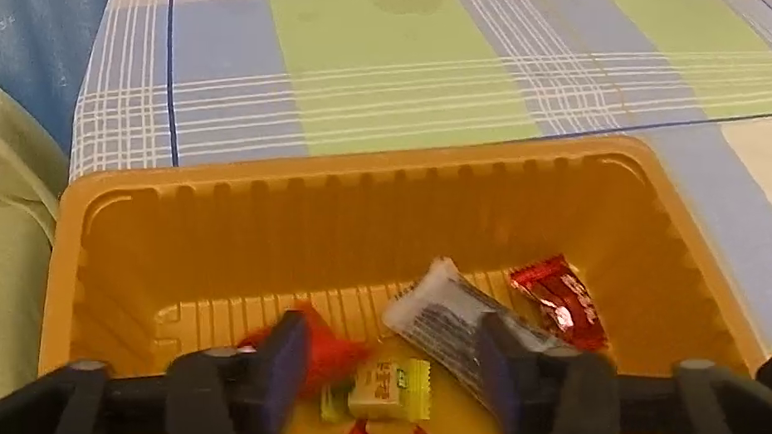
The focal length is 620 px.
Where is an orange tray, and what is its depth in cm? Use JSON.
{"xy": [377, 180], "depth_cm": 26.1}
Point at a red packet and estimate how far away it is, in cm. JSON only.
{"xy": [330, 354], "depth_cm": 23.9}
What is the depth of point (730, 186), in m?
0.373
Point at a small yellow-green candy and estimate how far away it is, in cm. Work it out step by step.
Location: (381, 388)
Edges: (347, 389), (430, 389)
Apparent span = 430 - 347 = 83 px
True span ≈ 3.5 cm
Distance from the camera = focal length × true span / apparent span = 620 × 3.5 / 83 = 26.1 cm
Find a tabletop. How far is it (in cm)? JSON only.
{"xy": [411, 64], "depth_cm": 41.5}
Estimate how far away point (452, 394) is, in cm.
25.9
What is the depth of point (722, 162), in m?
0.389
